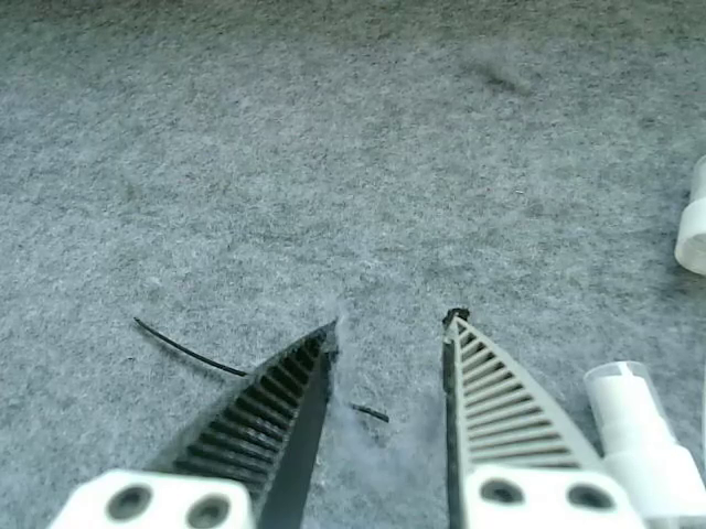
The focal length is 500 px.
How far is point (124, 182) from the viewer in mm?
245

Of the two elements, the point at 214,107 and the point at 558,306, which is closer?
the point at 558,306

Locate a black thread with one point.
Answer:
(182, 348)

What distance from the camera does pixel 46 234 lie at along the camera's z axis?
23.6cm

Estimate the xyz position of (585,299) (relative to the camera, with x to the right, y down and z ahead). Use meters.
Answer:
(0.079, 0.012, 0.170)

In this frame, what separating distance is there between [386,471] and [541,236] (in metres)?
0.10

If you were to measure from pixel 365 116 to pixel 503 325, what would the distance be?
0.12 m

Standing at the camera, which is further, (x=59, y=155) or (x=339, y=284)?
(x=59, y=155)

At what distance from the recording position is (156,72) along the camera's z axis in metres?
0.29

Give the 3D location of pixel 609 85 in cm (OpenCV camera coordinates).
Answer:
(11.3, -7.8, 22.0)

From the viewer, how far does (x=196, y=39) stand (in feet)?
0.99

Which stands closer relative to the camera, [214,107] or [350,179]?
[350,179]

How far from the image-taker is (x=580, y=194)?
0.19 meters

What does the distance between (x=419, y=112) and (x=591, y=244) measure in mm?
99

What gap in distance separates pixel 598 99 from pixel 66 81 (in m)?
0.29

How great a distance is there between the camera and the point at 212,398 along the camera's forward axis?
177 millimetres

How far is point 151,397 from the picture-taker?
18.1 cm

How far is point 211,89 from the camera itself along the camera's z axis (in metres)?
0.27
